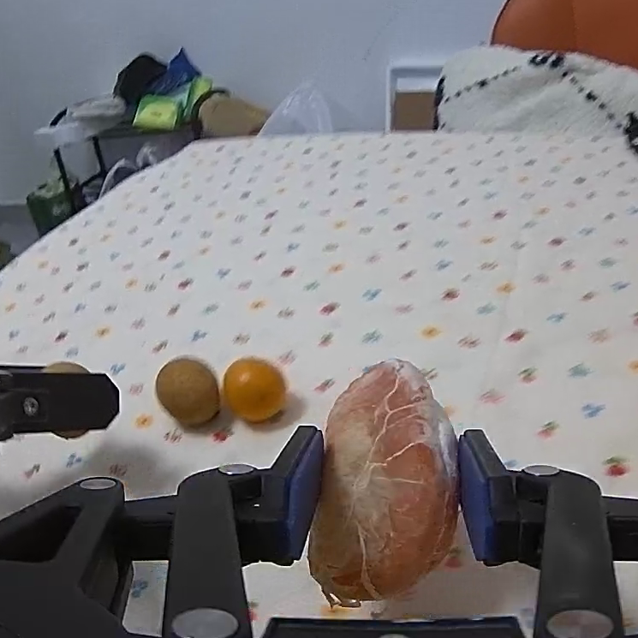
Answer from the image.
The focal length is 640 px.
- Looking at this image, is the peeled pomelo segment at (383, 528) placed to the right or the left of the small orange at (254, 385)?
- Right
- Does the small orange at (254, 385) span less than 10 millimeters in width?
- No
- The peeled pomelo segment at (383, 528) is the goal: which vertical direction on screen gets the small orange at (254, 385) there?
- Down
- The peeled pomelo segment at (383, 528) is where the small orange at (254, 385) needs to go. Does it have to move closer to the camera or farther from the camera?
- Closer
